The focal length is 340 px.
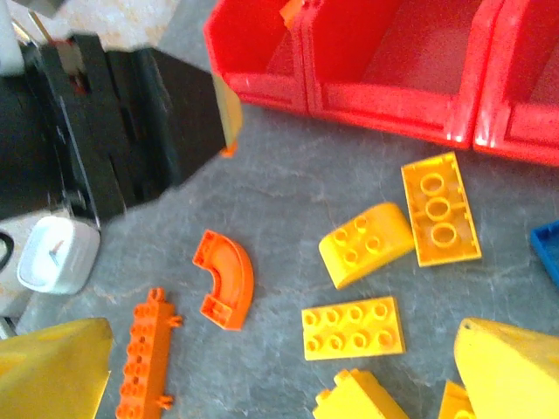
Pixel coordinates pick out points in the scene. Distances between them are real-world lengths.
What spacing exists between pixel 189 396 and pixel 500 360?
26.3cm

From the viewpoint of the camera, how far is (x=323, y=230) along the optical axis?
0.26 meters

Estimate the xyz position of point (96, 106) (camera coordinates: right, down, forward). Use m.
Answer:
(-0.063, -0.034, 0.114)

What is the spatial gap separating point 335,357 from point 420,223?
98 mm

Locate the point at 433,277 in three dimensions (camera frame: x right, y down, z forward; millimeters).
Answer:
(91, 43, 206)

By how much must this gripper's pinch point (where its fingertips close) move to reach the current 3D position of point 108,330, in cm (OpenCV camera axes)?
(-4.8, -0.1, 0.0)

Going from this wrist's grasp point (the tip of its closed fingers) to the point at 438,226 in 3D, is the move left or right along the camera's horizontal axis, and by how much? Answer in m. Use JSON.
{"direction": "right", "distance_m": 0.088}

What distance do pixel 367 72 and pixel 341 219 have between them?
0.421ft

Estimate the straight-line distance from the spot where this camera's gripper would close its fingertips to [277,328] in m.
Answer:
0.17

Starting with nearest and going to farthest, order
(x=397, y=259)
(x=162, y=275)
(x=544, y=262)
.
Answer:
(x=544, y=262) → (x=397, y=259) → (x=162, y=275)

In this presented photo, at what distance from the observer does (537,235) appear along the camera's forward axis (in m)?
0.17

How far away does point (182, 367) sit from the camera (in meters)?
0.29

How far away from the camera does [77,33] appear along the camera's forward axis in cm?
11.9

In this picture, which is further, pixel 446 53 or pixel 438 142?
pixel 446 53

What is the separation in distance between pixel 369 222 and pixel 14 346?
0.18 meters

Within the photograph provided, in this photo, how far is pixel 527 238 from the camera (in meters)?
0.19

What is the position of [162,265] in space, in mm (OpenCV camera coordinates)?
(-124, 61, 350)

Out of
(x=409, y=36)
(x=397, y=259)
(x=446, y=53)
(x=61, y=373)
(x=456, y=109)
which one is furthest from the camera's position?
(x=409, y=36)

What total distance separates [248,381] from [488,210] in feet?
0.66

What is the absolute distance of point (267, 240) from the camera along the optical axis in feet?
0.94

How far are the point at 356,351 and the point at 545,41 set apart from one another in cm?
20.8

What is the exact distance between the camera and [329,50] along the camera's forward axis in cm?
24.5

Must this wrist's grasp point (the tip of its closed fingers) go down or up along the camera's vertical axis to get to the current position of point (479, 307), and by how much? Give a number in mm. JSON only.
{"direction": "down", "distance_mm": 21}

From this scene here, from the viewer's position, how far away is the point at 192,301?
308 millimetres

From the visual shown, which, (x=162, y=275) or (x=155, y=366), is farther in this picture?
(x=162, y=275)

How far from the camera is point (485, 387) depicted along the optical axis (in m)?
0.08
